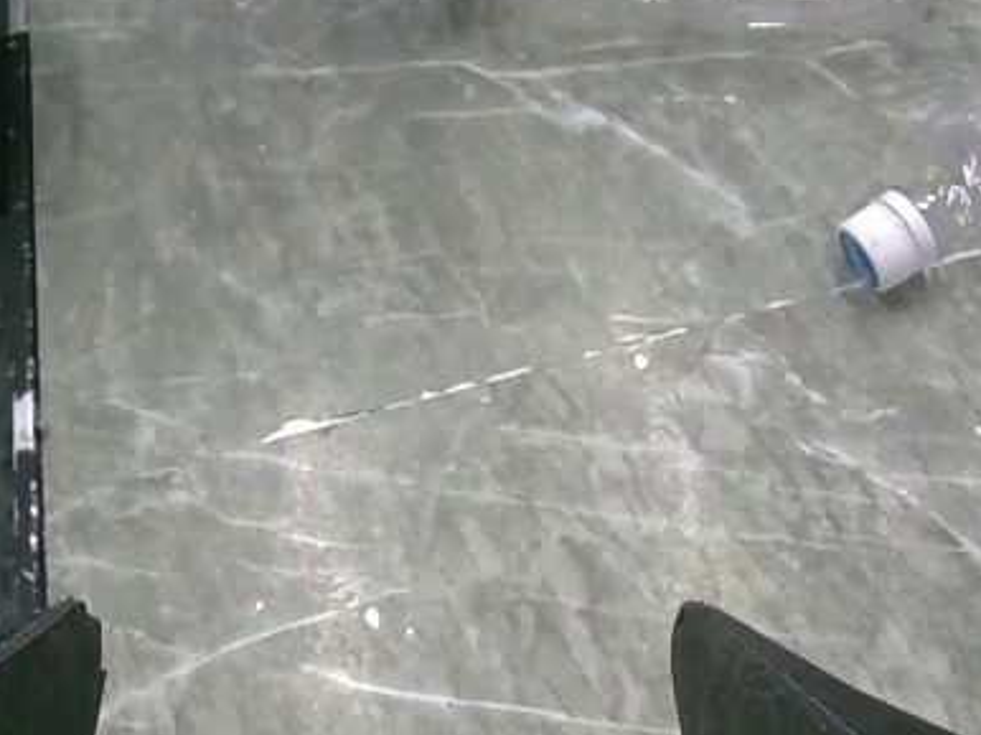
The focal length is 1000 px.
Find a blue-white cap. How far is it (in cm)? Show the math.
Position in the image: (888, 237)
Edge pixels: (867, 203), (909, 281)
Span in pixels = √((909 − 867)² + (281 − 203)²) = 89 px
Actual span ≈ 3.2 cm
Depth = focal length × actual span ÷ span in pixels = 1000 × 3.2 ÷ 89 = 36.0 cm
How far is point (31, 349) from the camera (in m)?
0.45
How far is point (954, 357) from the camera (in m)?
0.36
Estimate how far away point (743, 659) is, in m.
0.12
